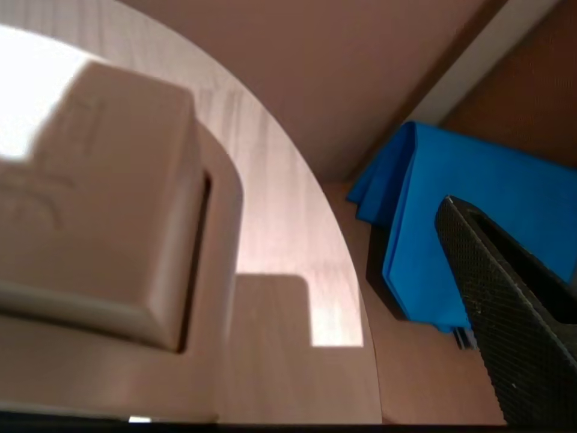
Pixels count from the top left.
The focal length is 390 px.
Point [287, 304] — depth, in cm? Depth: 21.1 cm.
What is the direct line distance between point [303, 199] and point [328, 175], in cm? About 45.7 cm apart.
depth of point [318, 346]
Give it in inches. Looks like 8.0 in.
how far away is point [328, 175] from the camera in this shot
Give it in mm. Estimated at 697 mm.
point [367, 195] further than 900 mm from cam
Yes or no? No.
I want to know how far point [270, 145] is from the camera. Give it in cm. Depth: 26.3 cm.
